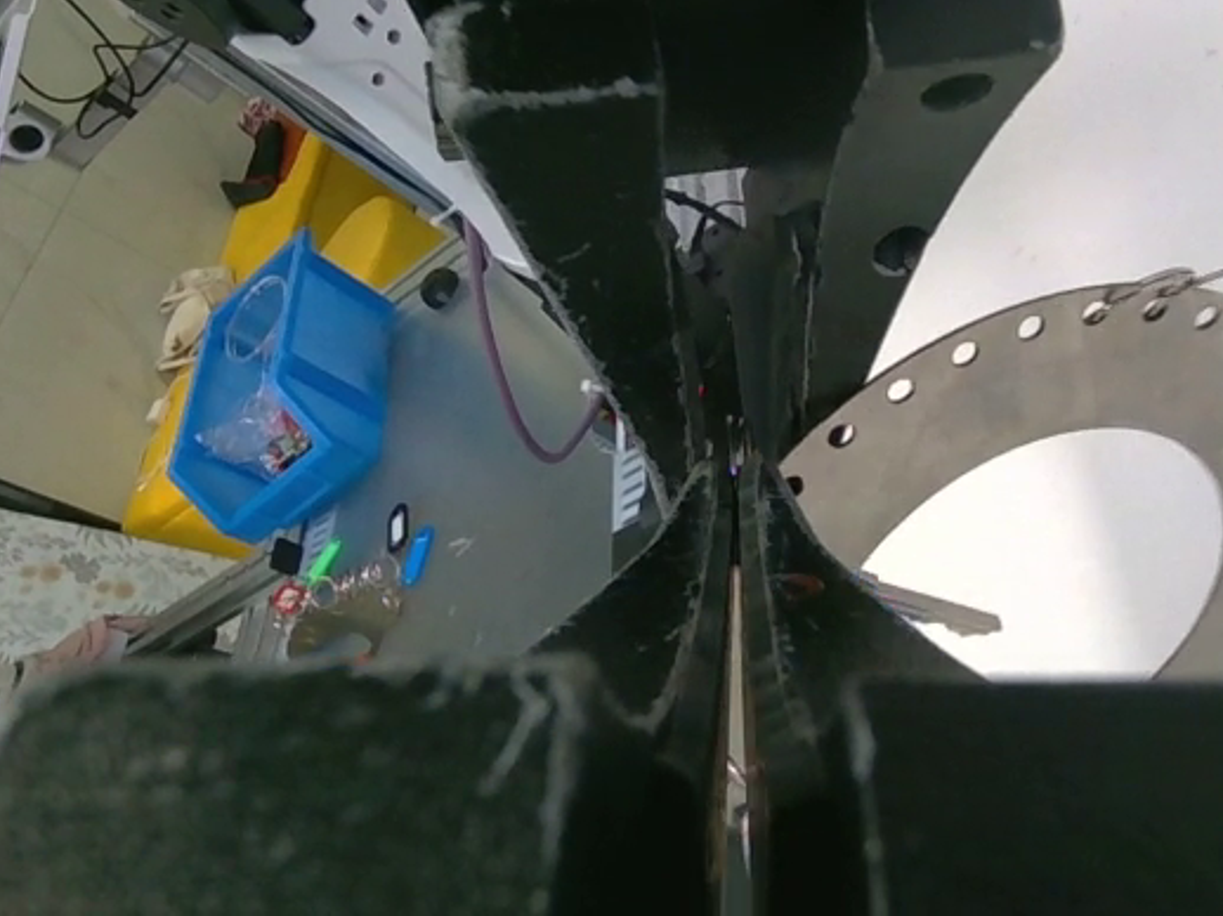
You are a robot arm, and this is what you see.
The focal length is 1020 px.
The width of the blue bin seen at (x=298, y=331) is 24.5 cm.
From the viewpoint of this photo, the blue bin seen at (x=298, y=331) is 86.7 cm away.
